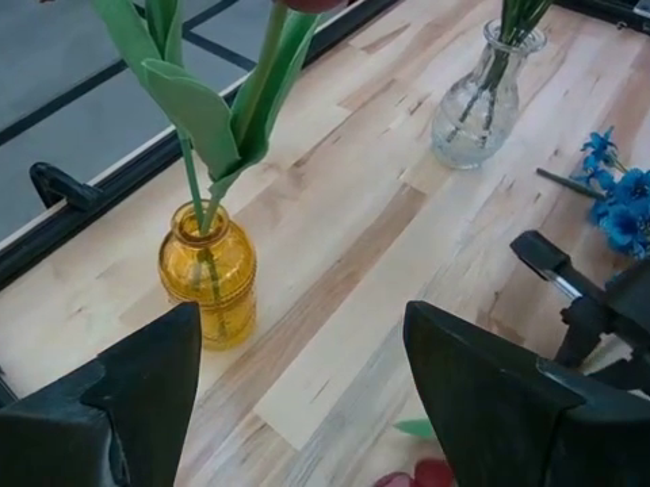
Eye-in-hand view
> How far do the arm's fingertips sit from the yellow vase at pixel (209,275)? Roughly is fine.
17 cm from the fingertips.
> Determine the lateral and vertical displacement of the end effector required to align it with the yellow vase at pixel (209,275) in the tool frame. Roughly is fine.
Move 4 cm left and 5 cm down.
